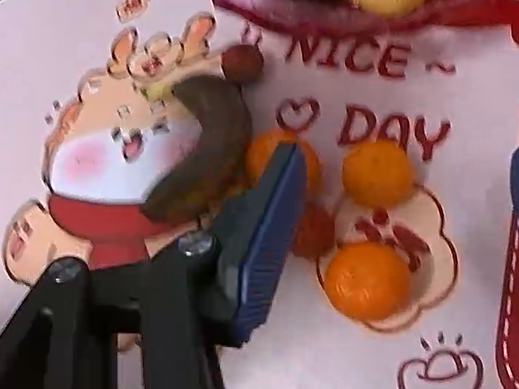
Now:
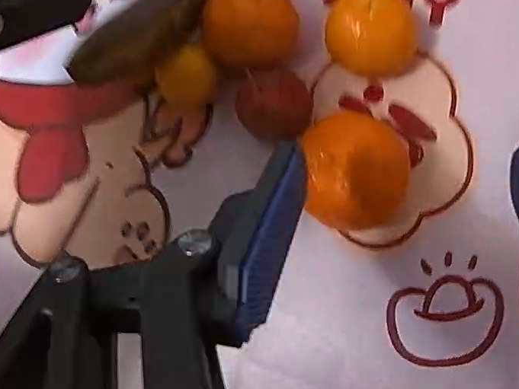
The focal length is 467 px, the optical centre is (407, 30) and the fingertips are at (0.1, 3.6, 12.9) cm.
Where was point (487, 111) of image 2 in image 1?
[468, 228]
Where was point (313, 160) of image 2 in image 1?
[336, 272]
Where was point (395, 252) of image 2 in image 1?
[401, 335]
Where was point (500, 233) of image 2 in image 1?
[479, 318]
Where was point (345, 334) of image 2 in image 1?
out of view
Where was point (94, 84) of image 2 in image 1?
[165, 220]
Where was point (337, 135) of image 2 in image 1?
[353, 250]
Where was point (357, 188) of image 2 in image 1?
[370, 289]
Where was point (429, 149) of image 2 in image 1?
[424, 259]
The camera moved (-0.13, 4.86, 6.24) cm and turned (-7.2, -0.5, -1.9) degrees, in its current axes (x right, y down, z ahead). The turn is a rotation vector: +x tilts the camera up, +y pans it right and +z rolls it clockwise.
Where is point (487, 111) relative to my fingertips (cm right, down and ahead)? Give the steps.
In image 1: (468, 228)
Lens distortion: too large to triangulate
Estimated depth ~ 20.4 cm
Right of the camera = (x - centre x) * depth / focal length = (487 - 407) * 20.4 / 467 = 3.5 cm
Down from the camera = (y - centre y) * depth / focal length = (111 - 30) * 20.4 / 467 = 3.5 cm
From the fingertips = (right, down, depth) - fingertips = (3.5, 3.5, 20.4) - (0.1, 3.6, 12.9) = (3.4, -0.1, 7.5) cm
Between the fingers? no
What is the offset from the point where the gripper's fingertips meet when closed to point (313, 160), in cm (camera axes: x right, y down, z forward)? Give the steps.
In image 1: (336, 272)
Lens distortion: too large to triangulate
Estimated depth ~ 15.9 cm
Right of the camera ~ -3.4 cm
Down from the camera ~ 4.6 cm
From the fingertips = (right, down, depth) - fingertips = (-3.4, 4.6, 15.9) - (0.1, 3.6, 12.9) = (-3.5, 1.0, 3.0) cm
Between the fingers? no
